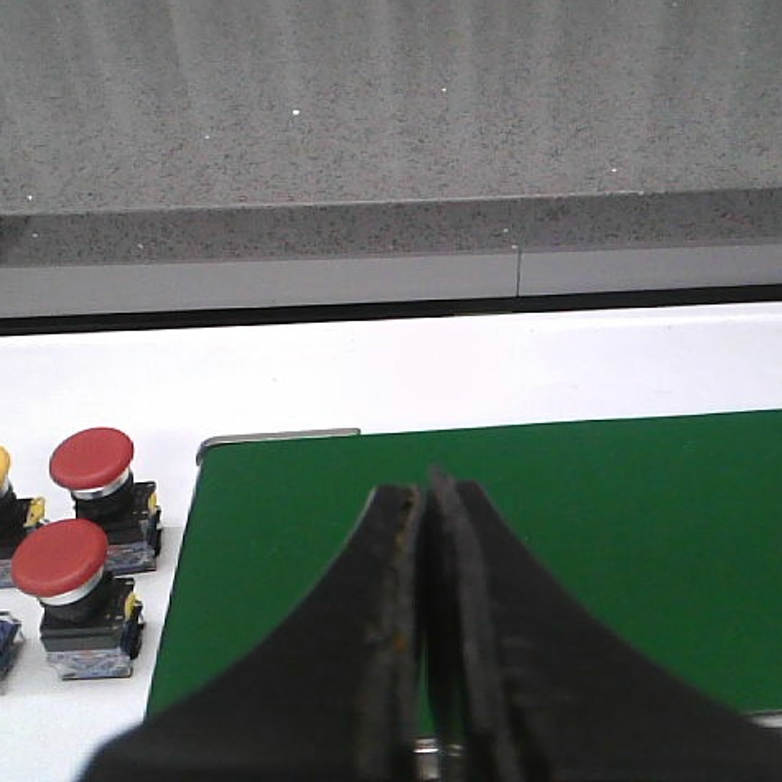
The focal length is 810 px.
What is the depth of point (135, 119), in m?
0.64
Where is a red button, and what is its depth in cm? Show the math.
Position in the image: (93, 456)
Edges: (51, 459), (130, 459)
Size in pixels = 130 - 51 = 79 px
Real size ≈ 3.7 cm
Depth = focal length × real size / size in pixels = 810 × 3.7 / 79 = 37.9 cm
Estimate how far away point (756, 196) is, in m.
0.53
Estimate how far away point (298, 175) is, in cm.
55.7
